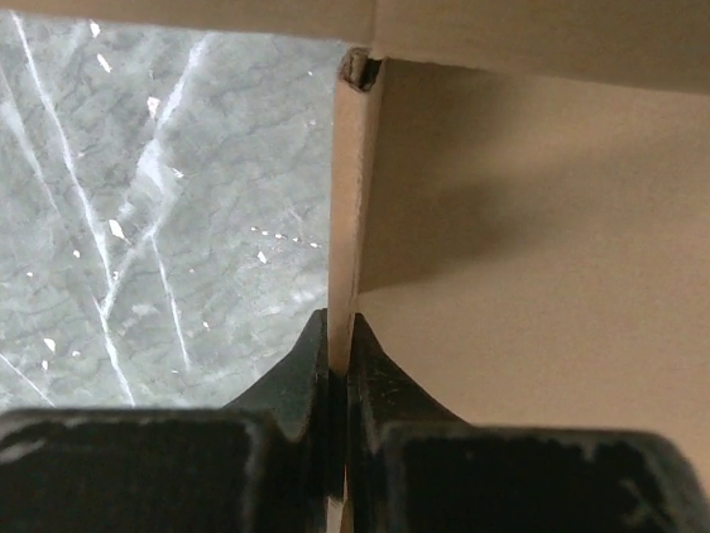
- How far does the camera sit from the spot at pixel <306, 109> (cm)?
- It's 13.3 centimetres away.
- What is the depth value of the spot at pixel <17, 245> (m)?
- Around 0.166 metres.
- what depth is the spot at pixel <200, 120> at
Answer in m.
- Roughly 0.137 metres from the viewpoint.
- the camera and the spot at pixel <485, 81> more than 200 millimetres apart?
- nope
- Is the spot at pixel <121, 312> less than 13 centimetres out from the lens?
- nope
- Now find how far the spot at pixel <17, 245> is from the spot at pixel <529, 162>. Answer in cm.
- ~16.8 centimetres
